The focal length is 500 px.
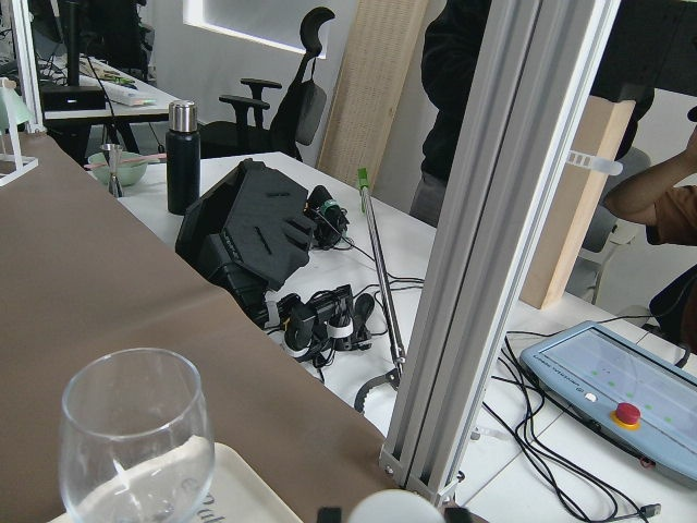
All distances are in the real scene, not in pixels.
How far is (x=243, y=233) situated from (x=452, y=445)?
490 mm

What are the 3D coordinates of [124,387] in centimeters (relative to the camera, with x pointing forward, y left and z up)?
(26.8, 12.0, -6.8)

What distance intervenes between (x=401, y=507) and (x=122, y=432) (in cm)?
18.9

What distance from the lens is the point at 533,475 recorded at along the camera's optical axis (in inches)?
24.18

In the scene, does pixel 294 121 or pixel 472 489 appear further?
pixel 294 121

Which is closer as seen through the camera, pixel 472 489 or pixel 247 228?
pixel 472 489

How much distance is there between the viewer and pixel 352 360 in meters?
0.755

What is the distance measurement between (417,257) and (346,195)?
13.97 inches

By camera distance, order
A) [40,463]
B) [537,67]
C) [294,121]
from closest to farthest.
1. [537,67]
2. [40,463]
3. [294,121]

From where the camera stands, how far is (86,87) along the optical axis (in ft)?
5.924

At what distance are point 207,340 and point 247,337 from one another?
47mm

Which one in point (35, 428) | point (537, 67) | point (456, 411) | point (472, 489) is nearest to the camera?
point (537, 67)

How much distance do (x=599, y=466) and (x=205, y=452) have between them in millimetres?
571

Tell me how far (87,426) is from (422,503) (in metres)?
0.188

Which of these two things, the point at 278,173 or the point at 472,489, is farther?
the point at 278,173

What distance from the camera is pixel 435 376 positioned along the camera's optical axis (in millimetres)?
394

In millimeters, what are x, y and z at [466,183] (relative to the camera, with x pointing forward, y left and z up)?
(335, -78, 51)

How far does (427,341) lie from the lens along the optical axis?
0.392 meters

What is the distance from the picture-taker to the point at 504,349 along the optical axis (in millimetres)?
846

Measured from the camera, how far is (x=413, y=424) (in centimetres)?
42.1

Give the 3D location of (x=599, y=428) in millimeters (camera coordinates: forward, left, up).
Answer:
(696, -346, -234)

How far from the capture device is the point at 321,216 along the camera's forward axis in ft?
3.355

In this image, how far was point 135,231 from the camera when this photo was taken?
0.813 m
